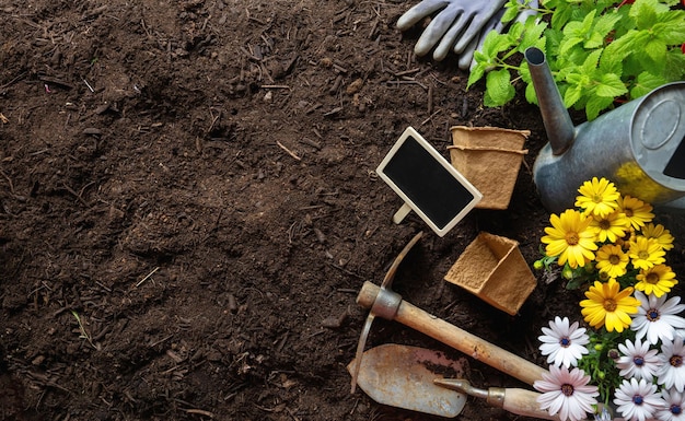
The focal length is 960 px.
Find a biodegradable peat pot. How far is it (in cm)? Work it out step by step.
Location: (494, 272)
Edges: (462, 253), (529, 294)
Size in the image = sqrt((529 - 462)^2 + (294 - 253)^2) = 79 px
Real size ≈ 8.4 cm
Depth = focal length * real size / size in the image = 960 * 8.4 / 79 = 102.1 cm
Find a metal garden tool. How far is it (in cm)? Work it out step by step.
Location: (433, 329)
Edges: (359, 294), (541, 377)
Size in the image = sqrt((541 - 359)^2 + (377 - 294)^2) = 200 px
Real size ≈ 21.0 cm
Depth = focal length * real size / size in the image = 960 * 21.0 / 200 = 100.8 cm
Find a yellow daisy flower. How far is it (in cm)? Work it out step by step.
Location: (608, 305)
Edges: (580, 303), (637, 308)
Size in the image = sqrt((637 - 580)^2 + (308 - 303)^2) = 57 px
Real size ≈ 5.3 cm
Depth = focal length * real size / size in the image = 960 * 5.3 / 57 = 89.3 cm
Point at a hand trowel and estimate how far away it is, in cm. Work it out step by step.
Location: (410, 378)
Edges: (349, 363), (465, 395)
Size in the image = sqrt((465 - 349)^2 + (395 - 363)^2) = 120 px
Real size ≈ 13.1 cm
Depth = focal length * real size / size in the image = 960 * 13.1 / 120 = 104.8 cm
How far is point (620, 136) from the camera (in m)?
0.90
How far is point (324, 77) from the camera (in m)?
1.11
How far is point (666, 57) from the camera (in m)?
0.94
